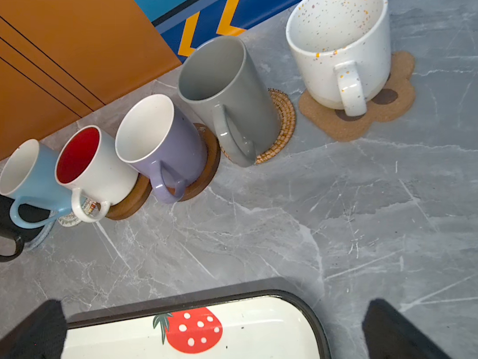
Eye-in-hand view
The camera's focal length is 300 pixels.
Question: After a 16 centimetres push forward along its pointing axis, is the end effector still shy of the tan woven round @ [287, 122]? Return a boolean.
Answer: true

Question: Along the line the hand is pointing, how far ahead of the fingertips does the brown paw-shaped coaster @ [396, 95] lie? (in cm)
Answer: The brown paw-shaped coaster @ [396, 95] is 23.6 centimetres ahead.

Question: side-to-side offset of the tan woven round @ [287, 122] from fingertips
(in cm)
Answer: Maybe 8.9 centimetres to the right.

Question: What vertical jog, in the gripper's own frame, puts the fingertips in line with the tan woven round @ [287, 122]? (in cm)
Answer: The up/down offset of the tan woven round @ [287, 122] from the tool axis, in the tool frame, is 5.4 centimetres down.

